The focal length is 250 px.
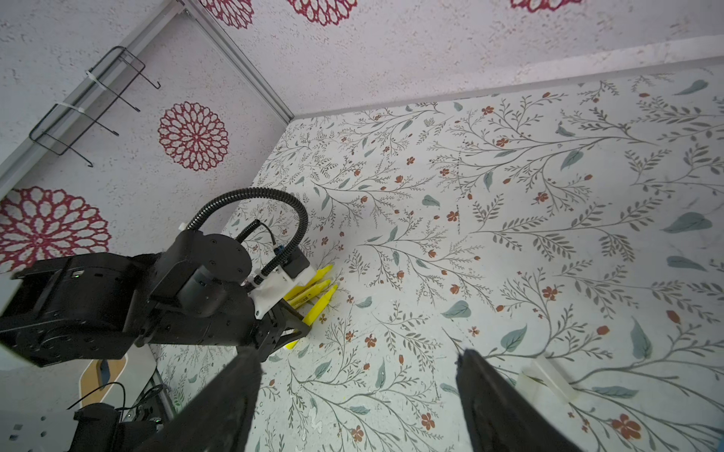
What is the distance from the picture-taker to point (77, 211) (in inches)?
22.12

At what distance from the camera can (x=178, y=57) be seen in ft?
2.126

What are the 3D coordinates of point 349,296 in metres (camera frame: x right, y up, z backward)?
(-0.015, -0.110, -0.399)

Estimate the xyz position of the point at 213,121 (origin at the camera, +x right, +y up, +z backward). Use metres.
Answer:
(-0.423, 0.271, -0.736)

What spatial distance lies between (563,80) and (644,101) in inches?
4.32

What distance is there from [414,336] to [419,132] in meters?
0.346

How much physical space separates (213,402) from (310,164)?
608 mm

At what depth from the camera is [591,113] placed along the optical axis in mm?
338

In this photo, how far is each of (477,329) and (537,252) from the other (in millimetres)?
110

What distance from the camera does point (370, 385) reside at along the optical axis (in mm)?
321

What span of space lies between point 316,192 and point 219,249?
35.3cm

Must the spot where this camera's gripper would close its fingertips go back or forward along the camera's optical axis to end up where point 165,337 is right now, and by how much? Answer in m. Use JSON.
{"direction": "forward", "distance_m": 0.137}

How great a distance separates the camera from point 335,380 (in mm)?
346

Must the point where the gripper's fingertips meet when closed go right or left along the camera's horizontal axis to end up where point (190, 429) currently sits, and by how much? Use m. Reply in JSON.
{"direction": "left", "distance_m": 0.041}

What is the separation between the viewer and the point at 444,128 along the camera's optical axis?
0.463m

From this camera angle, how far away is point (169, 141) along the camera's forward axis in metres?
0.664

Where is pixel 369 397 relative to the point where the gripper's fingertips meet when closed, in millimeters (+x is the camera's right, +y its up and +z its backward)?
(12, -154, -219)

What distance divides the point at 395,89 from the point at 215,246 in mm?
520

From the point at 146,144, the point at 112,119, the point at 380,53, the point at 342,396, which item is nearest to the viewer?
the point at 342,396

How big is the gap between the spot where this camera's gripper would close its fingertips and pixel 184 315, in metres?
0.218

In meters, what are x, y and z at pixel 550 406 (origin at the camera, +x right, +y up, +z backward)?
(0.175, -0.158, -0.231)

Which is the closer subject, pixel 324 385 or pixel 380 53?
pixel 324 385

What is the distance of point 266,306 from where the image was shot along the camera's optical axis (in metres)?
0.296

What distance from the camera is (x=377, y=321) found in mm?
355

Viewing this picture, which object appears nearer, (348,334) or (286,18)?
(348,334)

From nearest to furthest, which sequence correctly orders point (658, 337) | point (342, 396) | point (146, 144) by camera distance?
point (658, 337), point (342, 396), point (146, 144)

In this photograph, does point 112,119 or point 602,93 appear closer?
point 602,93
